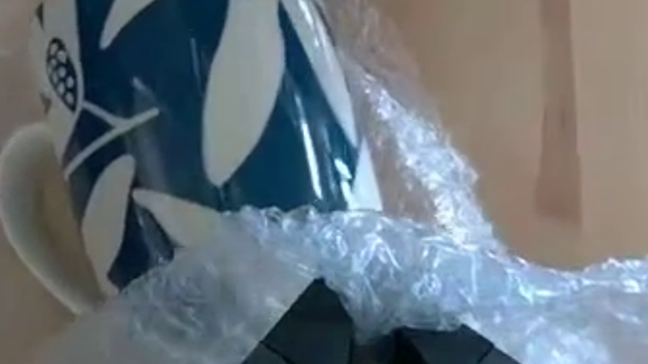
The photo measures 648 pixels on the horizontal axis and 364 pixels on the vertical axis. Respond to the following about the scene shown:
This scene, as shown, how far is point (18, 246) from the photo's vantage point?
0.158 m

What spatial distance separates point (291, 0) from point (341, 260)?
60 millimetres

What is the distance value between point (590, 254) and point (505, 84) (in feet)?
0.208

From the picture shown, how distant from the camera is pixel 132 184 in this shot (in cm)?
12.3

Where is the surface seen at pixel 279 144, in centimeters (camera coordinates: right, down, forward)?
(-0.9, -0.7, 12.0)

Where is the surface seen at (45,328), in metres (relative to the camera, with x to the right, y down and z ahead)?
(-0.072, 0.038, 0.159)

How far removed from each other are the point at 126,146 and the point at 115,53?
0.019 metres

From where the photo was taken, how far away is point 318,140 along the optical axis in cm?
12.2

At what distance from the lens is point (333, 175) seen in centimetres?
12.1

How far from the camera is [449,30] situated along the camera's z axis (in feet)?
0.725

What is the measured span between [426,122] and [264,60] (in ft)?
0.305

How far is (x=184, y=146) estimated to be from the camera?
12.1 centimetres

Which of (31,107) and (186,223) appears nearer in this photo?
(186,223)

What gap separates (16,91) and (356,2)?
11.3 cm

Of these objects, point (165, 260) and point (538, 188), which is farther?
point (538, 188)

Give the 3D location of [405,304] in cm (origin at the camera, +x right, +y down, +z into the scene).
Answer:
(1.1, 1.7, 8.5)

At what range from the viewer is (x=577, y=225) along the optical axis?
0.665ft

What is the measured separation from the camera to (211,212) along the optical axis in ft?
0.385

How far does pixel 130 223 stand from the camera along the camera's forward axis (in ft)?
0.402

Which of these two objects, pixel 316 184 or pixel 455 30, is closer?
pixel 316 184

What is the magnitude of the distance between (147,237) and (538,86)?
15.4cm
